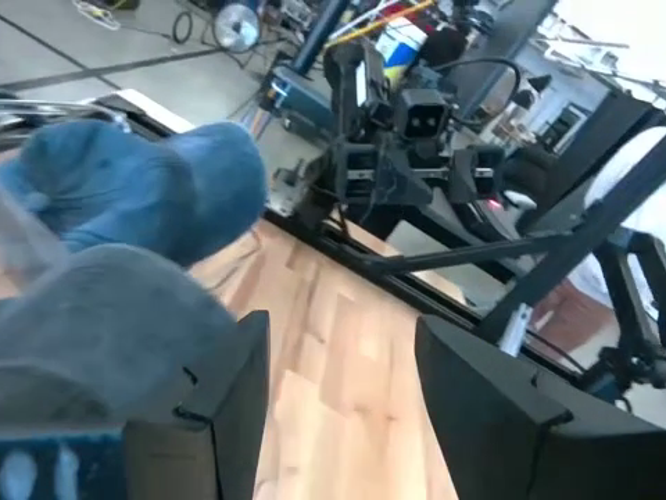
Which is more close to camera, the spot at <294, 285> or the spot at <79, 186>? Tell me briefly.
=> The spot at <79, 186> is in front.
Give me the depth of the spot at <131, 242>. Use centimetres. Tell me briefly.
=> 38.9 centimeters or so.
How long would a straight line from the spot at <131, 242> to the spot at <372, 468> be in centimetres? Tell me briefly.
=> Just about 33.1 centimeters.
